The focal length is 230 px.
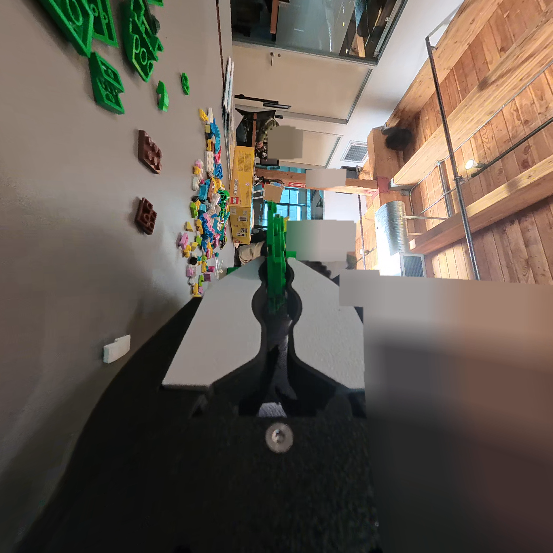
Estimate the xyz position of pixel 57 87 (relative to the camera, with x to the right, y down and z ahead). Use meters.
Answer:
(-0.073, -0.063, 0.077)

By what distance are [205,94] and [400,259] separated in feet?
9.835

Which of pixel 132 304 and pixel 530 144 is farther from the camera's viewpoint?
pixel 530 144

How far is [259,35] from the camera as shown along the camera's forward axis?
10.452 ft

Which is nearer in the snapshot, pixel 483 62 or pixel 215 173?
pixel 215 173

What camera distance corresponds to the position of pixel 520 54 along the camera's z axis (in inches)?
83.69

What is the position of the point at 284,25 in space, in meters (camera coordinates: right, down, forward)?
(0.107, -3.282, 3.034)

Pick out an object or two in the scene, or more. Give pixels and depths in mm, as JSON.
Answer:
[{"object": "green baseplate assembly", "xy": [276, 254], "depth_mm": 109}, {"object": "grey table", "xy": [75, 269], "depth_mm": 90}, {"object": "yellow set box", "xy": [240, 194], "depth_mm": 616}]

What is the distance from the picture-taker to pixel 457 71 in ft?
10.492

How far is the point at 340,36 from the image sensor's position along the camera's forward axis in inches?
122.99

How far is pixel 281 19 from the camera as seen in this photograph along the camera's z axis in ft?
9.776

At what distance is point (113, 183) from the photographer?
111 mm

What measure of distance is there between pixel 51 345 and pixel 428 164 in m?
4.422

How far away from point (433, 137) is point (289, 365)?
13.375 feet

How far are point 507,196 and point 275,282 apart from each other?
3028 millimetres

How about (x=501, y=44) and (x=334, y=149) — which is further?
(x=334, y=149)

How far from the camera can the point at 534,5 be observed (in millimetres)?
2337

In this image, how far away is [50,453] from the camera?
8.4 cm
